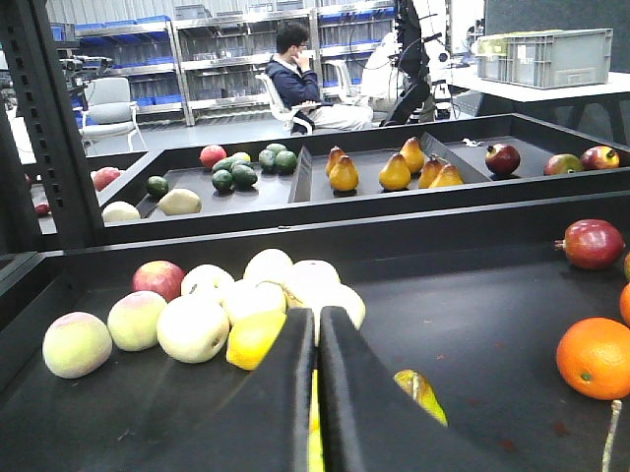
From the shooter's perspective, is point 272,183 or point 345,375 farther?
point 272,183

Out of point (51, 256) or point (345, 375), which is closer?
point (345, 375)

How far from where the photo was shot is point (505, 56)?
2.384 meters

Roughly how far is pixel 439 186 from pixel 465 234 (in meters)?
0.208

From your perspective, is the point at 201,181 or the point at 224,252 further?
the point at 201,181

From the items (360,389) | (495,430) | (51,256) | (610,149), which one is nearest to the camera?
(360,389)

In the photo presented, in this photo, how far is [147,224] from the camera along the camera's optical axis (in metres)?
0.908

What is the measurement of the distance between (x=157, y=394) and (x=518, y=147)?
126.0 cm

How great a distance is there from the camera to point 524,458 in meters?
0.431

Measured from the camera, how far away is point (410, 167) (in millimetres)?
1244

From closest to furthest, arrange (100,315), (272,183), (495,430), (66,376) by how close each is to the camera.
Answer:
(495,430) → (66,376) → (100,315) → (272,183)

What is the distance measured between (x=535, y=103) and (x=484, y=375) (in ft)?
5.701

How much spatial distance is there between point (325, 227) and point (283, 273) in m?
0.150

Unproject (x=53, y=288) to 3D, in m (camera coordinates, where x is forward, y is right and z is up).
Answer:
(0.783, -0.411, -0.106)

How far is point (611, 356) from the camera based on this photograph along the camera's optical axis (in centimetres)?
46.0

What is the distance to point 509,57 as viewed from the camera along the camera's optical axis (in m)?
2.342

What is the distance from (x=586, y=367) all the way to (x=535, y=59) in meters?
1.991

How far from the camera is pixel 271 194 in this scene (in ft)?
4.124

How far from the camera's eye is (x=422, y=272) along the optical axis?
2.553 feet

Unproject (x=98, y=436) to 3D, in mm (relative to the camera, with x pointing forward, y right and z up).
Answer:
(508, -220, -221)

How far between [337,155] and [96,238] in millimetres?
613

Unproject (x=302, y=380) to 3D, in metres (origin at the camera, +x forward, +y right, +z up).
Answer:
(0.084, -0.002, -0.027)

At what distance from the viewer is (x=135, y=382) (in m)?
0.588
